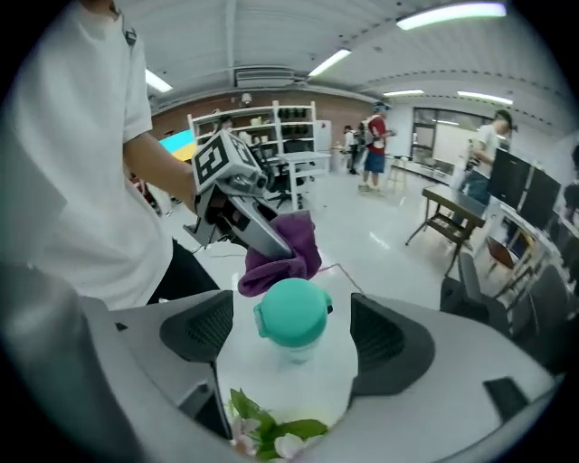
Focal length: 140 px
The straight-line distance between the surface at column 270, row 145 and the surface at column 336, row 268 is 11.5 ft.
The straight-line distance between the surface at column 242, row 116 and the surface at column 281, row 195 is 9.5 ft.
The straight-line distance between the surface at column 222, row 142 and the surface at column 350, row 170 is 15.4 ft.
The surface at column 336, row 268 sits 4.0 ft from the camera.
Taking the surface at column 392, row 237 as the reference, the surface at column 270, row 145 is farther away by 6.3 ft.
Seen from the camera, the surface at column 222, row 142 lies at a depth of 0.5 ft.
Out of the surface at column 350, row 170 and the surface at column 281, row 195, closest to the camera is the surface at column 281, row 195.
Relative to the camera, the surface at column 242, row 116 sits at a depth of 10.2 ft.
